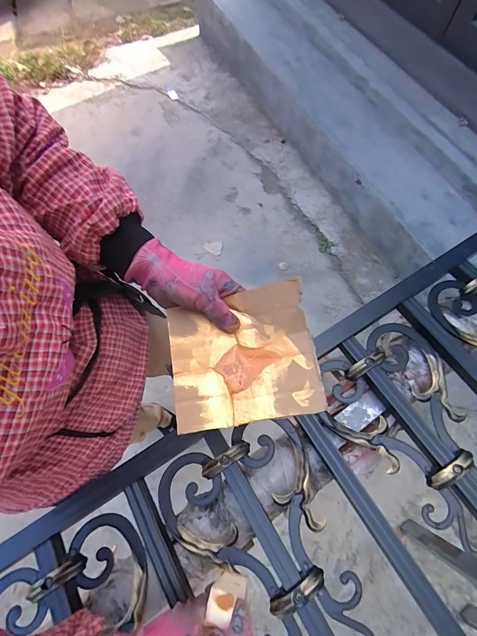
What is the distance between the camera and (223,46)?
1742 millimetres

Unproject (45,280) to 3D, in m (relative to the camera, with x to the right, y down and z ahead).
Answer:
(-0.152, -0.029, 0.237)

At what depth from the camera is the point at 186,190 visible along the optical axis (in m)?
1.563

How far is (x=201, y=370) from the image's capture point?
32.8 centimetres

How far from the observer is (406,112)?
4.247 ft

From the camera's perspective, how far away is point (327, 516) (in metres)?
1.050

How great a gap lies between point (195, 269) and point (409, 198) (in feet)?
4.148

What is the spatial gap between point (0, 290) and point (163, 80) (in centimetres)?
215.0

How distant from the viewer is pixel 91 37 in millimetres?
2049

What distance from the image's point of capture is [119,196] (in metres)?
0.300

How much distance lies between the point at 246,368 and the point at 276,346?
4.0cm

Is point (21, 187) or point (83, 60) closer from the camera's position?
point (21, 187)

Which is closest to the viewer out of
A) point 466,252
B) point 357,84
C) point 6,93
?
point 6,93

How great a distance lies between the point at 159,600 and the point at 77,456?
8.67 inches

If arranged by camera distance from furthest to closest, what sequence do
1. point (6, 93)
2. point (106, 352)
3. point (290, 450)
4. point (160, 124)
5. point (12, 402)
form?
1. point (160, 124)
2. point (290, 450)
3. point (106, 352)
4. point (6, 93)
5. point (12, 402)

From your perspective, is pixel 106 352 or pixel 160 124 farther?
pixel 160 124

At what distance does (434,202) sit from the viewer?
4.032 ft

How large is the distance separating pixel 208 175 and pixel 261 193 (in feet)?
1.010

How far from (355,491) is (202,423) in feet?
0.901

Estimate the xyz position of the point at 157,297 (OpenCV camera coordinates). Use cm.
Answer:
(-8.8, -2.2, 32.8)

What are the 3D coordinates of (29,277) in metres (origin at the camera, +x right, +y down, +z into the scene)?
(-0.155, -0.030, 0.224)

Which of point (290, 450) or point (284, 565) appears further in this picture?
point (290, 450)

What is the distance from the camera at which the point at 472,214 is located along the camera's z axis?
117.5 cm
